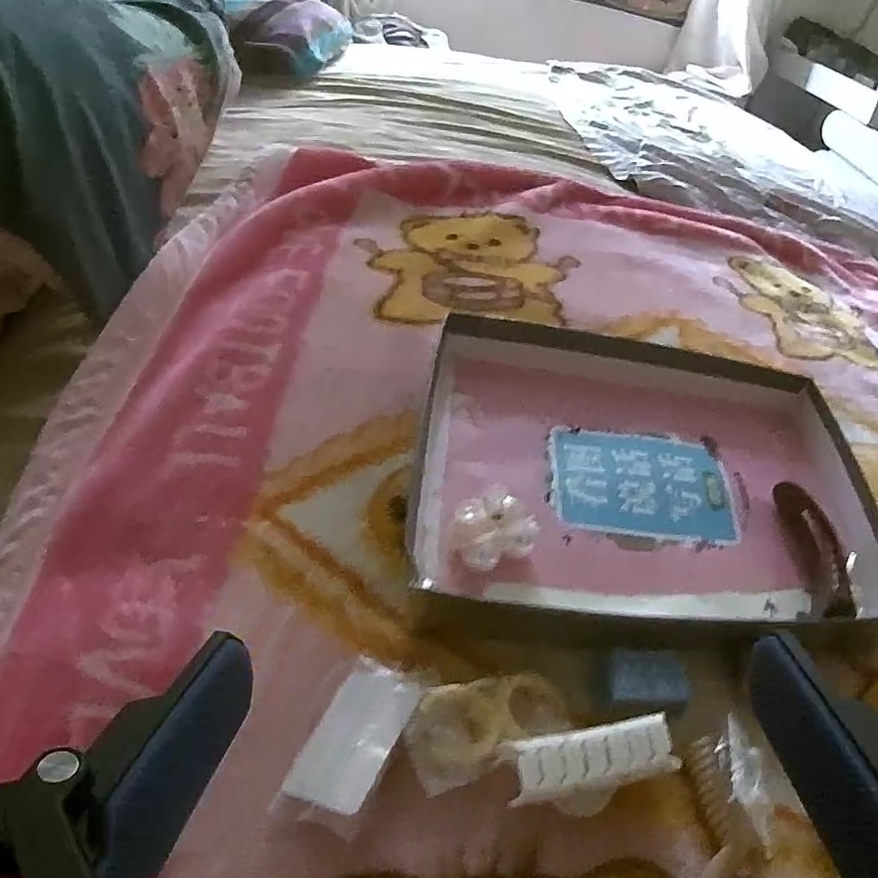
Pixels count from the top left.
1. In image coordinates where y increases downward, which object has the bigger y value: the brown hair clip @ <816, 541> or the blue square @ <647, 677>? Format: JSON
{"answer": "the blue square"}
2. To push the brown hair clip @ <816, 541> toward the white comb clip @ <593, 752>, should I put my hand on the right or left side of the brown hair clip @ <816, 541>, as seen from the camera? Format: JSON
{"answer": "right"}
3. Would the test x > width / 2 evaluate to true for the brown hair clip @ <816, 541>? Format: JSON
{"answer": "yes"}
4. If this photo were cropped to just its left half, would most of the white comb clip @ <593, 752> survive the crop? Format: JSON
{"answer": "no"}
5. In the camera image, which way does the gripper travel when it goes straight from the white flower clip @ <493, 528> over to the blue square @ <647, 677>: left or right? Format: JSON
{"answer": "right"}
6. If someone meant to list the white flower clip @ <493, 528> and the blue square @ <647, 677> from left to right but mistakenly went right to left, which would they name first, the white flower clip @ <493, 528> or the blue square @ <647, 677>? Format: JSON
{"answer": "the blue square"}
